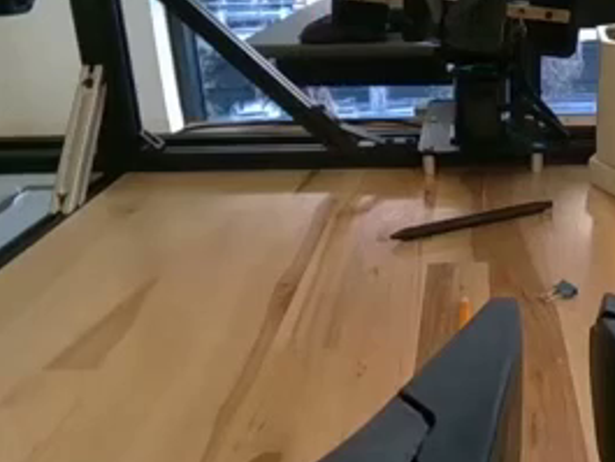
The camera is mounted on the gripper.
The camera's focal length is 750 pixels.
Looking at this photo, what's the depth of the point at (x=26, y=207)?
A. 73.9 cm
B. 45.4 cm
A
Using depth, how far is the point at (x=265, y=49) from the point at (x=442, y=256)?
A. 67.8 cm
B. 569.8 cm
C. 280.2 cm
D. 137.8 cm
A
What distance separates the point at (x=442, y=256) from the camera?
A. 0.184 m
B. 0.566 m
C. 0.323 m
B
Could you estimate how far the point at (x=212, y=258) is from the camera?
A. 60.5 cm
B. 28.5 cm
A
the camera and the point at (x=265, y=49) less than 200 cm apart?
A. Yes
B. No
A
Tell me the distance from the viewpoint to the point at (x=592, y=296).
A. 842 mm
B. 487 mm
B
